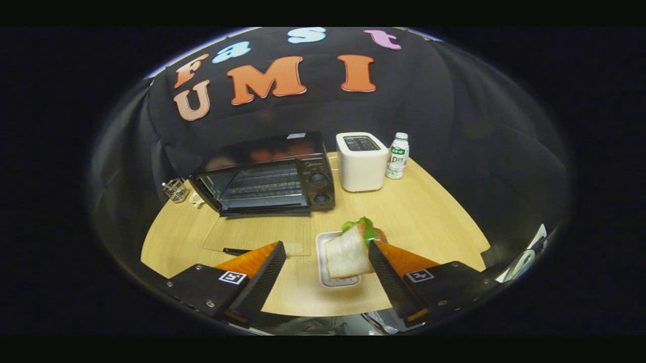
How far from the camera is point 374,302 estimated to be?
23.5cm

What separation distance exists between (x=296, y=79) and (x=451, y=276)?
2.622ft

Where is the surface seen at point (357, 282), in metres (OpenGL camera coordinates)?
(0.058, -0.214, -0.273)

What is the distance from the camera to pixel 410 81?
55.6 centimetres

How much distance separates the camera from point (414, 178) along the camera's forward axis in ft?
1.73

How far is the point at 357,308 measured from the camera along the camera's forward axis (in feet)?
0.75

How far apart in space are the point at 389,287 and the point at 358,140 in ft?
1.56

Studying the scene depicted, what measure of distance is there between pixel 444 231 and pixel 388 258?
0.35m

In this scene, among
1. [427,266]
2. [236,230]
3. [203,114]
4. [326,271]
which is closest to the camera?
[427,266]

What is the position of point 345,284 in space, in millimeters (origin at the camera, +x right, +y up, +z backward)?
(36, -217, -273)

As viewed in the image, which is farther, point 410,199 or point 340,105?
point 340,105

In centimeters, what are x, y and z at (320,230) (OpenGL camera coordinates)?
(-1.8, -11.9, -39.6)

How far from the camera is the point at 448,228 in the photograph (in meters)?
0.34

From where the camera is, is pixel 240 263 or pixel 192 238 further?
pixel 192 238

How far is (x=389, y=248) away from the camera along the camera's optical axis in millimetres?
126

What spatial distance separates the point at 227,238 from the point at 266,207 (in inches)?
6.26

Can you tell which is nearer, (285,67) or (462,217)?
(462,217)

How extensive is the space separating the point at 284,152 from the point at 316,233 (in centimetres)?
23.3

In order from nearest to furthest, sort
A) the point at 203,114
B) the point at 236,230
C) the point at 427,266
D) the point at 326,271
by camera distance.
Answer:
the point at 427,266, the point at 326,271, the point at 236,230, the point at 203,114

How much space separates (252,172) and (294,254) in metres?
0.40

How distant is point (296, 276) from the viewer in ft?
0.98

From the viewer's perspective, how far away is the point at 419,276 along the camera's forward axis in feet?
0.24

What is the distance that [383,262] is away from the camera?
10.9 centimetres
